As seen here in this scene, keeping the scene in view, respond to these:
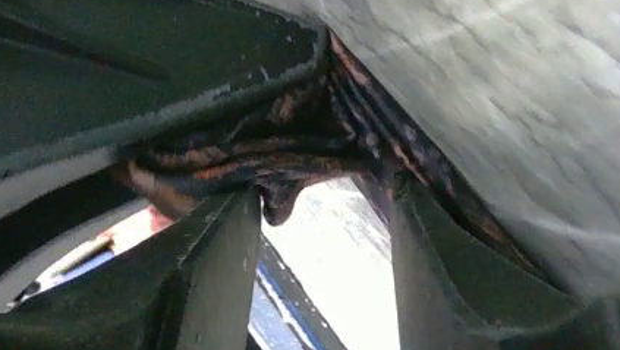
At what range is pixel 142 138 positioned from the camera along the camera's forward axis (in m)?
0.128

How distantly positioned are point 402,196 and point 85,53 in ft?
0.229

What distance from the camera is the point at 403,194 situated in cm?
12.7

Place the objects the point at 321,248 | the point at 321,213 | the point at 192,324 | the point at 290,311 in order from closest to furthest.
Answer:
the point at 192,324 → the point at 321,213 → the point at 321,248 → the point at 290,311

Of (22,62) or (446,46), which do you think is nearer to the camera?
(446,46)

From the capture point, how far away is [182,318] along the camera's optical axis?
8.4 centimetres

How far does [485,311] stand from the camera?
71 mm

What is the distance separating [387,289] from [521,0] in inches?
6.02

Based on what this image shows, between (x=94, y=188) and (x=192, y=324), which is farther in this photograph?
(x=94, y=188)

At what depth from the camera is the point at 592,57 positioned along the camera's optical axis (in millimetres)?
81

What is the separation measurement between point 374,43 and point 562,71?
1.93 inches

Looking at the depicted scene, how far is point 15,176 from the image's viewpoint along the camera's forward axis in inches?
4.60

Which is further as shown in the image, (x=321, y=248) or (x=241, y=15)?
(x=321, y=248)

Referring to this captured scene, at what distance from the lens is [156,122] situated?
129 millimetres

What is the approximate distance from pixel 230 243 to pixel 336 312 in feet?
0.715

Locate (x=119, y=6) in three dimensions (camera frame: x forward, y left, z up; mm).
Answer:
(135, 41, 36)

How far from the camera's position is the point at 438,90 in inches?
4.69

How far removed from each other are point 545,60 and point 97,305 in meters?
0.068

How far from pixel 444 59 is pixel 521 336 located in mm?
76

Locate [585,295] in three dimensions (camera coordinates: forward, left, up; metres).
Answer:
(0.118, -0.051, -0.022)

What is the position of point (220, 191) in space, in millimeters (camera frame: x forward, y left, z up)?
(142, 19, -3)

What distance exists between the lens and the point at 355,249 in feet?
0.765

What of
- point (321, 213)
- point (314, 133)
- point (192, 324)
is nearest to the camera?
point (192, 324)
